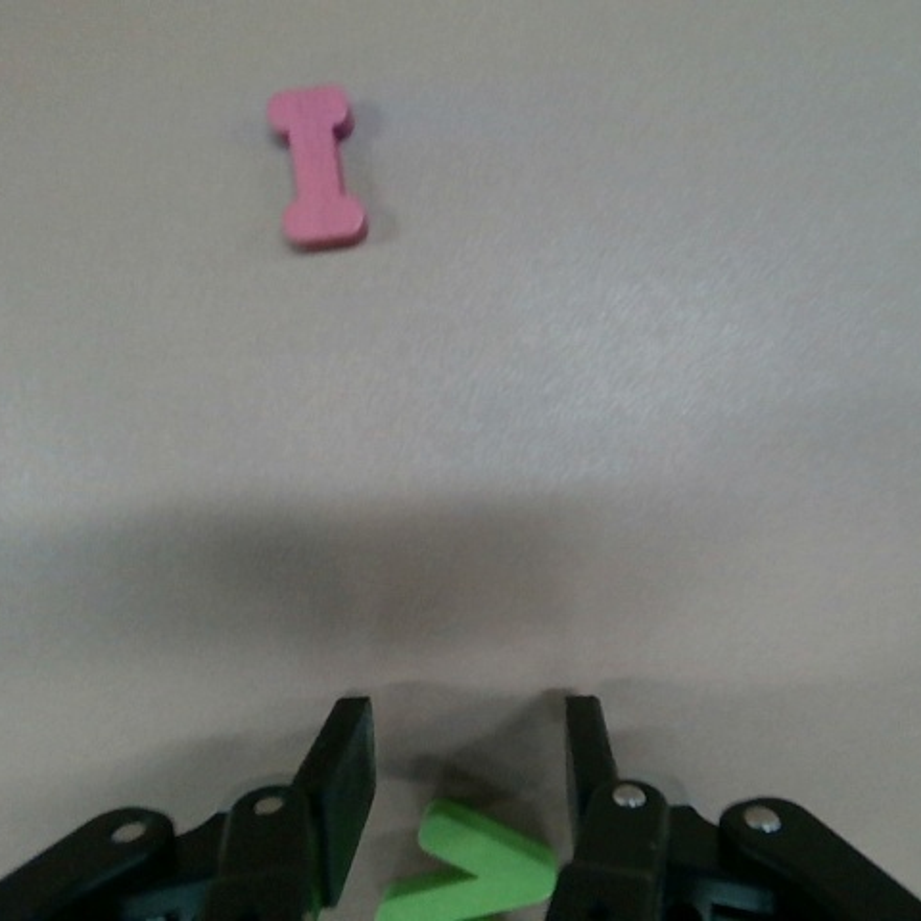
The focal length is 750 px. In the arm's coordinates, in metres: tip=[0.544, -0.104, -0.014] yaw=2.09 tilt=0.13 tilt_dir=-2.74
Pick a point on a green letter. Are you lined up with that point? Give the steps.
Green letter: pixel (472, 868)
Where the gripper would land: (468, 733)
Error right in the picture ~ 0.001 m
Error up in the picture ~ -0.025 m
Picture right, in the arm's axes = (cos(yaw), sin(yaw)) = (cos(2.09), sin(2.09)) = (-0.496, 0.868)
Picture up, in the arm's axes = (-sin(yaw), cos(yaw)) = (-0.868, -0.496)
Move = error right * picture right + error up * picture up = 0.001 * (-0.496, 0.868) + (-0.025) * (-0.868, -0.496) = (0.021, 0.013) m
Goal = tip + move = (0.544, -0.104) + (0.021, 0.013) = (0.565, -0.091) m
Length of the move = sqrt(0.021**2 + 0.013**2) = 0.025 m
Lined up (within 0.02 m)? 0.025 >= 0.02, so no
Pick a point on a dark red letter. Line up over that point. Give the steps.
Dark red letter: pixel (319, 167)
Where the gripper would land: (468, 733)
Error right in the picture ~ -0.028 m
Error up in the picture ~ 0.120 m
Picture right, in the arm's axes = (cos(yaw), sin(yaw)) = (cos(2.09), sin(2.09)) = (-0.496, 0.868)
Picture up, in the arm's axes = (-sin(yaw), cos(yaw)) = (-0.868, -0.496)
Move = error right * picture right + error up * picture up = -0.028 * (-0.496, 0.868) + 0.120 * (-0.868, -0.496) = (-0.090, -0.084) m
Goal = tip + move = (0.544, -0.104) + (-0.090, -0.084) = (0.454, -0.188) m
Length of the move = sqrt((-0.090)**2 + (-0.084)**2) = 0.123 m
Lined up already (within 0.02 m)? 0.123 >= 0.02, so no
